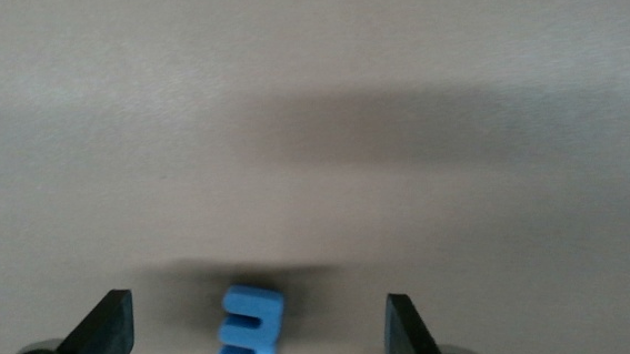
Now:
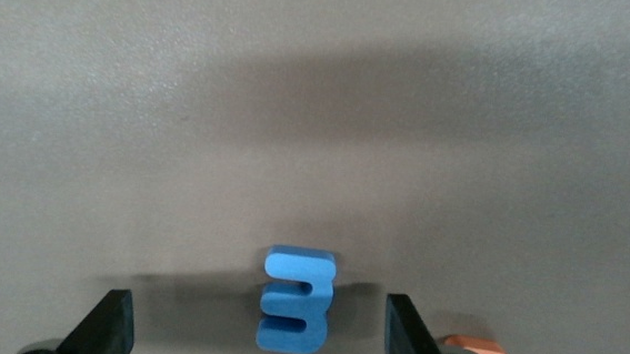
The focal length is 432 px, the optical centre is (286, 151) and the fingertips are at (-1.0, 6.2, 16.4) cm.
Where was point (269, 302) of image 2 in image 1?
[226, 332]
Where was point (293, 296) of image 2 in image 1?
[246, 329]
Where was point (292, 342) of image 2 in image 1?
out of view
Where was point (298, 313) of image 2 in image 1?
[250, 343]
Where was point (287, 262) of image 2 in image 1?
[241, 301]
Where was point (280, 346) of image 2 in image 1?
out of view
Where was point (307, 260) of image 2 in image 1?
[259, 300]
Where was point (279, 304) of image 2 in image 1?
[234, 335]
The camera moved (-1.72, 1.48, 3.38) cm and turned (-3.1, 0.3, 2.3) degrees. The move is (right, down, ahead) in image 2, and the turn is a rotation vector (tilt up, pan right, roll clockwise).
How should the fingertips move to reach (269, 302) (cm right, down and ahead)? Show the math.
Same point in image 1: (226, 332)
Lens distortion: small
Corrected for the turn = (226, 332) rotated by (3.1, -0.3, -2.3) degrees = (232, 307)
Parallax in x = 232 - 269 = -37 px
Pixels from centre = 232 - 286 = -54 px
Depth = (focal length * move right - pixels from centre * move ahead) / parallax = (432 * (-1.72) - (-54) * 3.38) / (-37) = (-743.04 - (-182.52)) / (-37) = -560.52 / (-37) = 15.1 cm
Right of the camera = (x - centre x) * depth / focal length = (269 - 286) * 15.1 / 432 = -0.6 cm
Down from the camera = (y - centre y) * depth / focal length = (302 - 151) * 15.1 / 432 = 5.3 cm
Offset = (right, down, depth) - fingertips = (-0.6, 5.3, 15.1) - (-1.0, 6.2, 16.4) = (0.4, -0.9, -1.3) cm
Would the fingertips close on that exact spot? maybe
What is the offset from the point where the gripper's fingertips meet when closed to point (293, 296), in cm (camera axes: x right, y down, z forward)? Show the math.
Same point in image 1: (246, 329)
Lens distortion: small
Corrected for the turn = (246, 329) rotated by (3.1, -0.3, -2.3) degrees = (251, 304)
Parallax in x = 251 - 293 = -42 px
Pixels from centre = 251 - 286 = -35 px
Depth = (focal length * move right - pixels from centre * move ahead) / parallax = (432 * (-1.72) - (-35) * 3.38) / (-42) = (-743.04 - (-118.3)) / (-42) = -624.74 / (-42) = 14.9 cm
Right of the camera = (x - centre x) * depth / focal length = (293 - 286) * 14.9 / 432 = 0.2 cm
Down from the camera = (y - centre y) * depth / focal length = (296 - 151) * 14.9 / 432 = 5.0 cm
Offset = (right, down, depth) - fingertips = (0.2, 5.0, 14.9) - (-1.0, 6.2, 16.4) = (1.2, -1.2, -1.5) cm
Would the fingertips close on that exact spot? maybe
